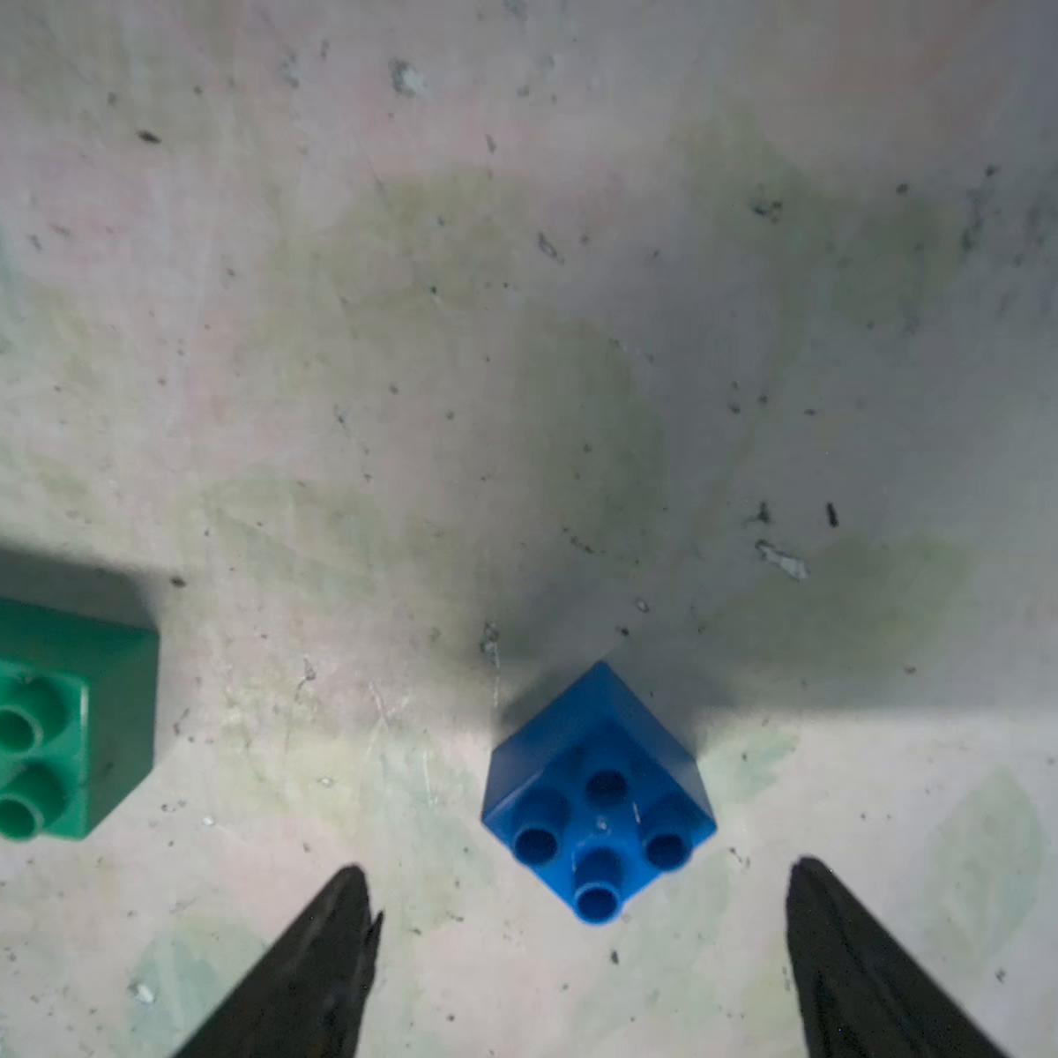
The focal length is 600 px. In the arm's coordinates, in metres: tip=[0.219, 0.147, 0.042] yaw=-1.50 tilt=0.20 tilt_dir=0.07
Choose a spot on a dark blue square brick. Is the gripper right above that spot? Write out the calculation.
Dark blue square brick: at (599, 807)
Spot straight below the gripper: (569, 827)
Offset right in the image ~ 0.005 m
Offset up in the image ~ 0.004 m
Image right, in the arm's axes = (cos(yaw), sin(yaw)) = (cos(-1.50), sin(-1.50)) = (0.071, -0.997)
Image up, in the arm's axes = (-sin(yaw), cos(yaw)) = (0.997, 0.071)
Move = offset right * image right + offset up * image up = 0.005 * (0.071, -0.997) + 0.004 * (0.997, 0.071) = (0.004, -0.005) m
Goal = tip + move = (0.219, 0.147) + (0.004, -0.005) = (0.223, 0.142) m
Distance to move = sqrt(0.004**2 + (-0.005)**2) = 0.006 m
Lined up (within 0.02 m)? 0.006 < 0.02, so yes
